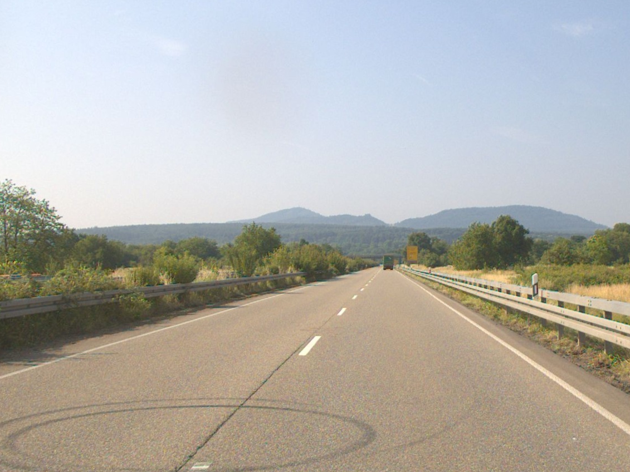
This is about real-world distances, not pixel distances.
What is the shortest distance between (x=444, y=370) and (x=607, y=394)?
116 inches

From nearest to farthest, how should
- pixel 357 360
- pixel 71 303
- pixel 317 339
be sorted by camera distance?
pixel 357 360 < pixel 317 339 < pixel 71 303

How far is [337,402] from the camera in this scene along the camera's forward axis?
32.4 ft

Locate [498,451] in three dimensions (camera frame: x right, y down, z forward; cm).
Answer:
(152, 171, 732)

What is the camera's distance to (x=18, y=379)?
1225 cm

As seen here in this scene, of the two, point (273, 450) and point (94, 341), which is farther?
point (94, 341)

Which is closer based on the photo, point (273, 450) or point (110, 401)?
point (273, 450)

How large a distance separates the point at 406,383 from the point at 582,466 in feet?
15.8

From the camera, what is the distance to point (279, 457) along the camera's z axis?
7.19 m

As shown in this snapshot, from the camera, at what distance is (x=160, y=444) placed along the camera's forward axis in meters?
7.72

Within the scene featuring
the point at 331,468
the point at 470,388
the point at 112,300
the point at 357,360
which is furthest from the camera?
the point at 112,300

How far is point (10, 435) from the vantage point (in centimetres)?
826

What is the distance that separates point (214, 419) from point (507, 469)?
10.8 ft

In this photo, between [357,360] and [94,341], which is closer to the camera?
[357,360]

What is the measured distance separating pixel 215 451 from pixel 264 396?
118 inches

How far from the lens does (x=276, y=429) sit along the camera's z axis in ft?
27.4

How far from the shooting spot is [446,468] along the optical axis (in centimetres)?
671

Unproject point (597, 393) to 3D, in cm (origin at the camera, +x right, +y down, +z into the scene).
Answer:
(334, 178, 1037)

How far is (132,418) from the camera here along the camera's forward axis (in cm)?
906

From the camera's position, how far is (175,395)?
10.5 meters

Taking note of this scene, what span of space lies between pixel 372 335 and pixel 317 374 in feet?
22.0

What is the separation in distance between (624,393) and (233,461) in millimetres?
5407

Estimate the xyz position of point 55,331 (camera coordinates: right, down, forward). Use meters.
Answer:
(-5.29, 1.87, 19.04)
